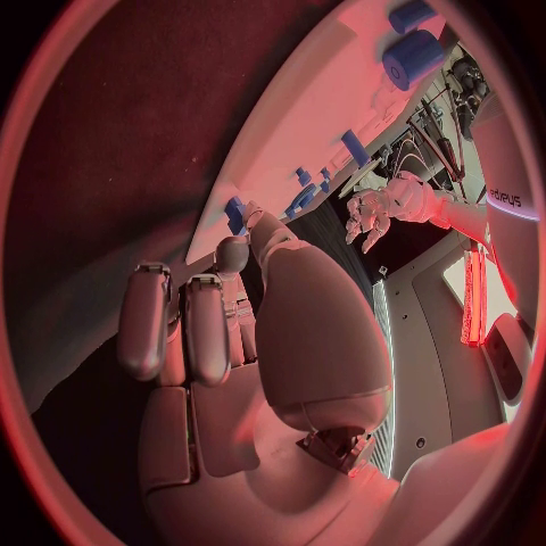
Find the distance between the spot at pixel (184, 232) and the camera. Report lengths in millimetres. It's about 128 millimetres away.
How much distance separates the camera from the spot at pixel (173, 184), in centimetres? 7.8 centimetres.
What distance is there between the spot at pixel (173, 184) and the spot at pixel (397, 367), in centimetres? Roughly 214.8 centimetres in a straight line.
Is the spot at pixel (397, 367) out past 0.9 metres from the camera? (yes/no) Yes
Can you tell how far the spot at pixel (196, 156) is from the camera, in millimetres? Around 75 millimetres.
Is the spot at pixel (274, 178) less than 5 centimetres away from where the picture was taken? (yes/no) No
